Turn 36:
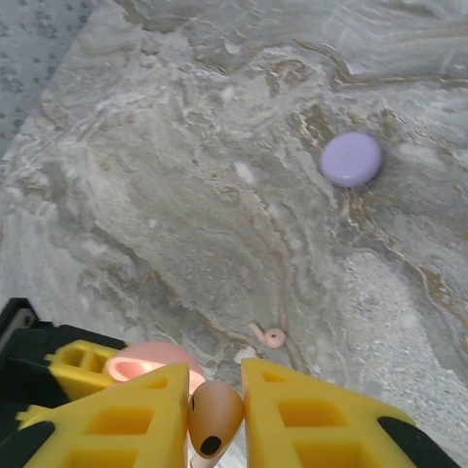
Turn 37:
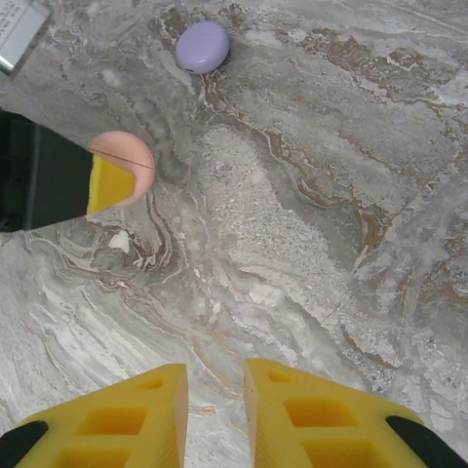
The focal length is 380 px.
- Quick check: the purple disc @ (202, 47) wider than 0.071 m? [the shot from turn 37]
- No
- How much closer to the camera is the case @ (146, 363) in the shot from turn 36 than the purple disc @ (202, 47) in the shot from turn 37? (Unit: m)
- 0.159 m
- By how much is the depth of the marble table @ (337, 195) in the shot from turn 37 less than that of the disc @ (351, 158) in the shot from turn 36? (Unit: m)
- 0.043 m
